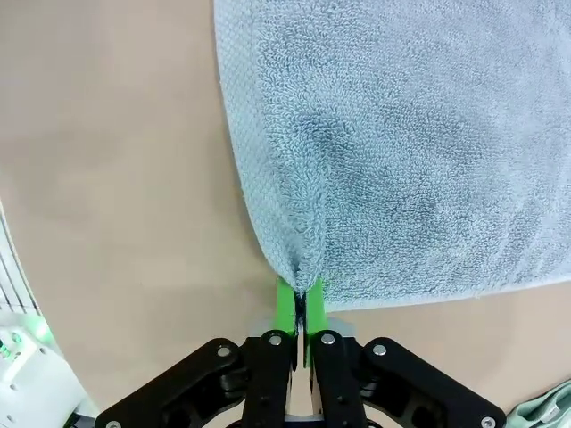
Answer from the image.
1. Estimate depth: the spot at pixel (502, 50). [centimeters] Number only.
11.2
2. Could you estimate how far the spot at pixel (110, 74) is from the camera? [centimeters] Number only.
11.2
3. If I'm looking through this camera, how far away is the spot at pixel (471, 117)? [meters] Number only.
0.126
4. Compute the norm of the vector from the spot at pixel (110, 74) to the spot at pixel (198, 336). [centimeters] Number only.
14.3
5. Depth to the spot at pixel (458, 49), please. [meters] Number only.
0.113
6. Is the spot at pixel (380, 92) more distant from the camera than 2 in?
Yes.
